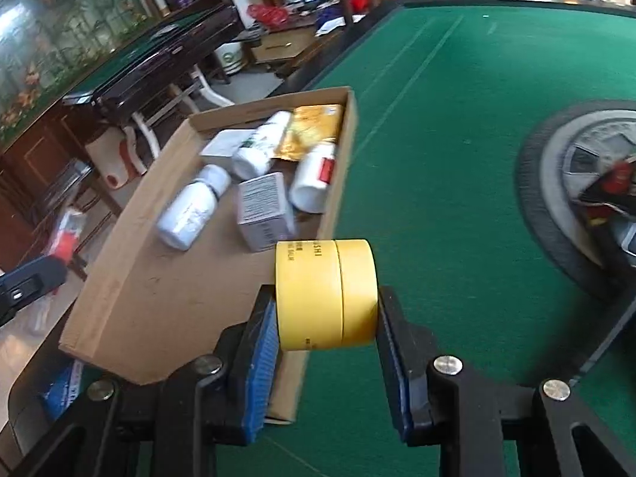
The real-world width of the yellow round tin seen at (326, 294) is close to 3.2 centimeters.
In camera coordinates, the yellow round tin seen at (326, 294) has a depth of 11.2 centimeters.
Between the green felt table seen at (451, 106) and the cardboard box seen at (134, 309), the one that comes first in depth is the cardboard box.
